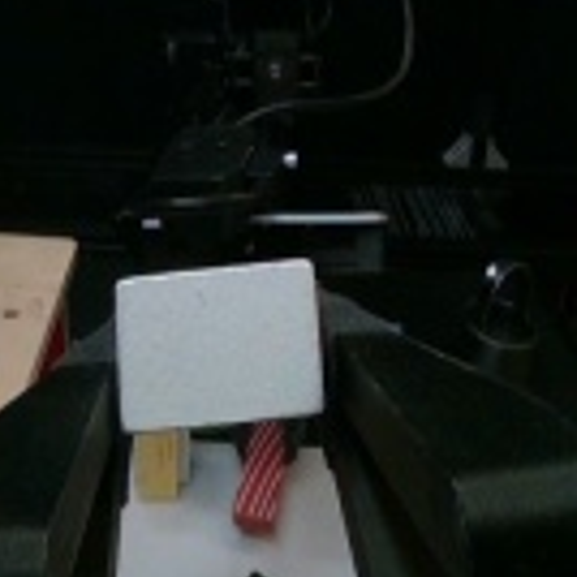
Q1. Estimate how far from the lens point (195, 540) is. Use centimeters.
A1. Close to 42.6 cm.

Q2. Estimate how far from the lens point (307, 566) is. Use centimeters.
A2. Close to 42.0 cm.

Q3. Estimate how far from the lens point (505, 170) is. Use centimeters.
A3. Close to 91.4 cm.

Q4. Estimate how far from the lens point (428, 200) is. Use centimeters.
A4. Close to 85.1 cm.

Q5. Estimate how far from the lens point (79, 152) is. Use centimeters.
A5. Close to 82.9 cm.

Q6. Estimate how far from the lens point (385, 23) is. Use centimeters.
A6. Close to 87.1 cm.

